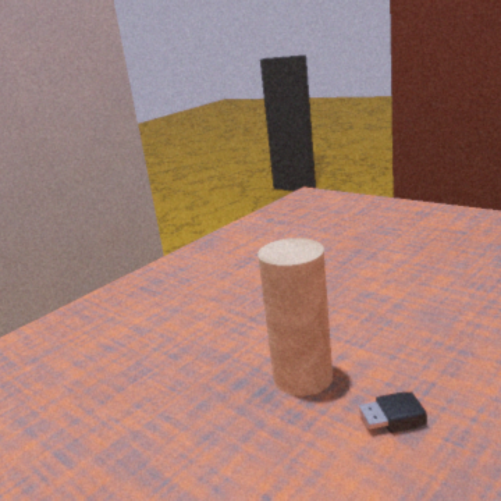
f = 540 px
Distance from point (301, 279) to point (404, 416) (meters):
0.08 m
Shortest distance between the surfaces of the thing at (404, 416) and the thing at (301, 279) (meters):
0.03 m
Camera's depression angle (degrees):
23 degrees
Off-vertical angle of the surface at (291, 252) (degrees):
90 degrees
